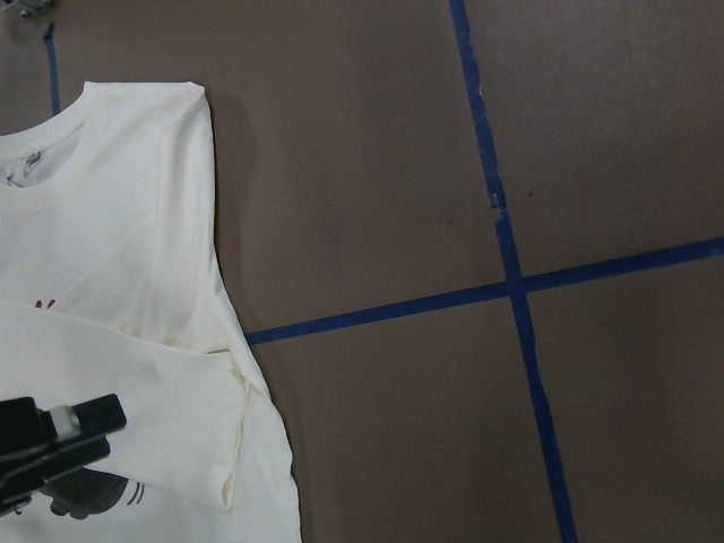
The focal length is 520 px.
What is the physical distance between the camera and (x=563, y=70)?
1.106 feet

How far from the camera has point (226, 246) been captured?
432 mm

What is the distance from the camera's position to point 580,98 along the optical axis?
1.089ft

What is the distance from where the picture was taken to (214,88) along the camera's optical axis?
1.468 feet

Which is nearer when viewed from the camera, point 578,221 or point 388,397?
point 578,221

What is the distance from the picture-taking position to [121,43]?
494 mm

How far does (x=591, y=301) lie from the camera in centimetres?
32.2

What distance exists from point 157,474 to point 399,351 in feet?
0.781

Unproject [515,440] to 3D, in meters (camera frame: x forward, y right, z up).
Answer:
(0.333, 0.096, -0.109)

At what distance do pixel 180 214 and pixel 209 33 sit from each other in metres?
0.160

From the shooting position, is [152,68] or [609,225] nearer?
[609,225]

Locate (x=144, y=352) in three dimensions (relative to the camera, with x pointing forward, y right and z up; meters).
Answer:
(0.449, -0.188, -0.071)

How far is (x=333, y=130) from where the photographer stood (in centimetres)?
40.0

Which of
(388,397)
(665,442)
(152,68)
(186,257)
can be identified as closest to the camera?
(665,442)

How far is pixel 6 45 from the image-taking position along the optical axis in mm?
560

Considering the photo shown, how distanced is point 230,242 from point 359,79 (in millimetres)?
165

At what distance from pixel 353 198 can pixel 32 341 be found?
14.20 inches

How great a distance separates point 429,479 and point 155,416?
23.7cm

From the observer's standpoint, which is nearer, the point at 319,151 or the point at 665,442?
the point at 665,442

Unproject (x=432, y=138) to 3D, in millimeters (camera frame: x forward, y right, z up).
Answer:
(368, 49, 92)

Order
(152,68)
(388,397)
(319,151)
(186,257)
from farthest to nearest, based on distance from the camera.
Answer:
(152,68)
(186,257)
(319,151)
(388,397)

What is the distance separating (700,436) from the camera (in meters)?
0.295

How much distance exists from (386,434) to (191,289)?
0.650 ft
